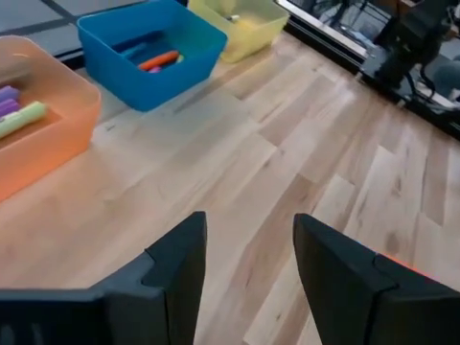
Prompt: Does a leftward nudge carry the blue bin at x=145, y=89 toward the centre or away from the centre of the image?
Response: away from the centre

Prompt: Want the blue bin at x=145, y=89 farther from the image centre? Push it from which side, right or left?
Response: right

